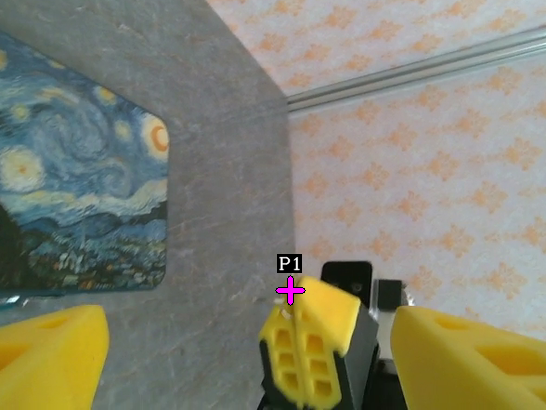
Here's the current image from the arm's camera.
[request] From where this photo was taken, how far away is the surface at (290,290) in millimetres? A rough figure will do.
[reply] 186 millimeters
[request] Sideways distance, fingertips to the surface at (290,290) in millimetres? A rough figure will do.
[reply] 21 millimeters to the right
